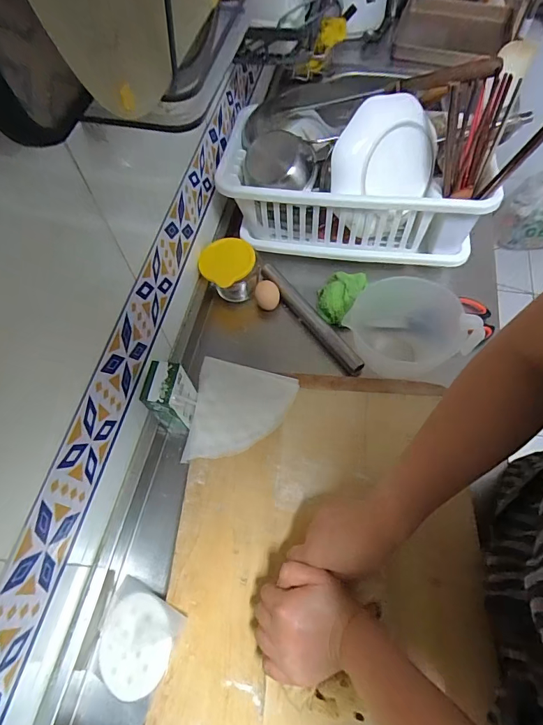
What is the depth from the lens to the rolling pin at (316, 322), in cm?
67.0
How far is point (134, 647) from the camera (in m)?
0.455
